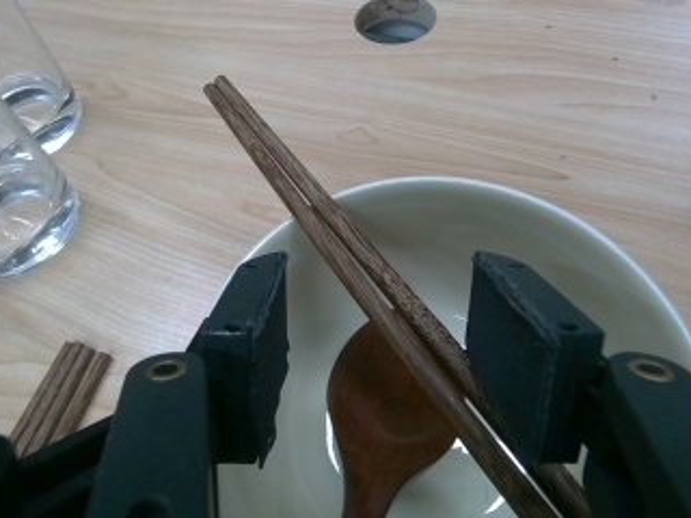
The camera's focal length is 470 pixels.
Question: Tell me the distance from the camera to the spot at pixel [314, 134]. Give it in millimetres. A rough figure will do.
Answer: 246

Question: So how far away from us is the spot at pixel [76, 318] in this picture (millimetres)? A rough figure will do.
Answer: 205

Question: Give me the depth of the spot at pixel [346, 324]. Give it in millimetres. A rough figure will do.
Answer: 164

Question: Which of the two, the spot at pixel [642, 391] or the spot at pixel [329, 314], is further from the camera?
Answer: spot at pixel [329, 314]

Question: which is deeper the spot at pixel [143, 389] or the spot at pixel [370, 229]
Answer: spot at pixel [370, 229]

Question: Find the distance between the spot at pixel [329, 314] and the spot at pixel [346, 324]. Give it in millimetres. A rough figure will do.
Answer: 9

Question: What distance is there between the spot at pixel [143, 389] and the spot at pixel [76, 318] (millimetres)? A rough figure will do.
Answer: 170

